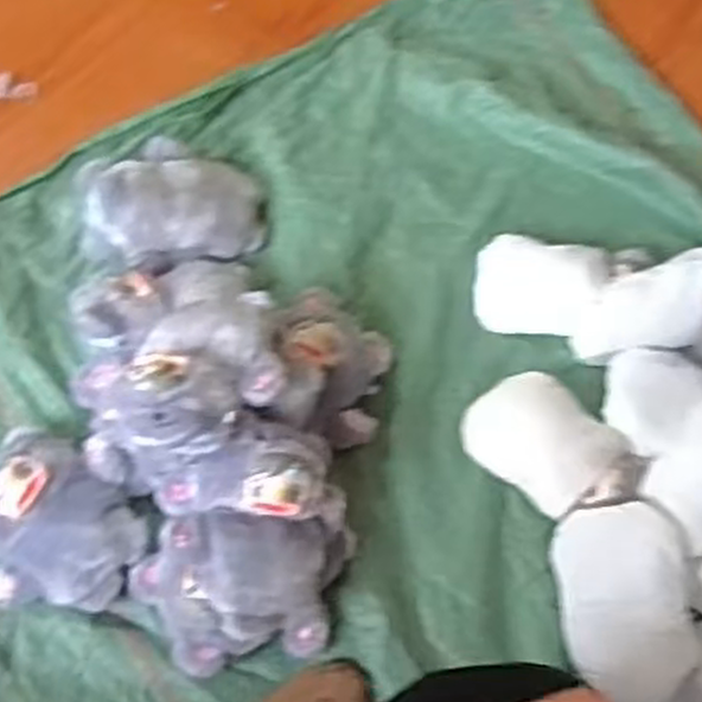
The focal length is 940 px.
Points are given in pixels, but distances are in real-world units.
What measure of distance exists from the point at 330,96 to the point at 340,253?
0.690ft

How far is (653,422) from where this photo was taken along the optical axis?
0.918 meters

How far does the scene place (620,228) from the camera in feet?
3.603

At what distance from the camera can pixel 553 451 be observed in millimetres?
931

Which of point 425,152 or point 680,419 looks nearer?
point 680,419

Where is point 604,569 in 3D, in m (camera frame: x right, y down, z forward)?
(0.228, 0.199, 0.868)

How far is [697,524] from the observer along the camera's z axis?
2.780ft

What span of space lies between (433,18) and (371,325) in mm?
435

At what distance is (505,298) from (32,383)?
1.677ft

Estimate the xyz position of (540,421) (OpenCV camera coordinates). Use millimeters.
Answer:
(186, 70, 948)

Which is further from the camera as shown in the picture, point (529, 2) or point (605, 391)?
point (529, 2)

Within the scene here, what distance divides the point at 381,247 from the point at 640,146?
0.326 meters

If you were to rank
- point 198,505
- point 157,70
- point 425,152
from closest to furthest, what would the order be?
point 198,505 < point 425,152 < point 157,70

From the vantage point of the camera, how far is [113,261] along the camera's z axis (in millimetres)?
1009

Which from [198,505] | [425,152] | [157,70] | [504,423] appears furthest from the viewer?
[157,70]

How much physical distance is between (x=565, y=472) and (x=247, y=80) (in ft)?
1.975

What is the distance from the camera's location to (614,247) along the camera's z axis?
1.100 metres

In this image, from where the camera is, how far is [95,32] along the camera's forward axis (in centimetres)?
121.4

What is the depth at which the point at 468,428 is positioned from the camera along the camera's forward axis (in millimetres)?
960

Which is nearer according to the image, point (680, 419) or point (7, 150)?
point (680, 419)

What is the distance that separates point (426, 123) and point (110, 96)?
0.423 m

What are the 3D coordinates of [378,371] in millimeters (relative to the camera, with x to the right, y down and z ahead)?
(28, 21, 968)

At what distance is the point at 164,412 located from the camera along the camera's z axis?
31.06 inches
